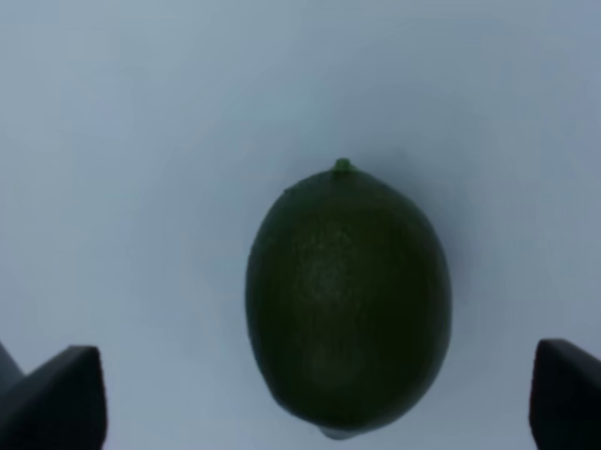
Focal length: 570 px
Q1. does the camera sit more than 32 cm from point 46,218
True or false?
A1. false

Q2. Judging from the image, how far is point 535,211 from point 274,434?
A2. 12.7 cm

Q3. what depth is point 323,57 at
A3. 18.1 cm

Q4. What's the as-the-crow-flies distance from point 323,57 to point 46,218?
A4. 10.9 cm

Q5. farther from camera: point 338,316 than point 274,434? True or false?
A5. false

Q6. What's the range from the camera to point 535,211?
A6. 19.3 cm

Q7. Depth reading at point 136,290?
A7. 20.6 cm

Q8. How much distance separates the camera from point 269,141?
A8. 18.9 cm

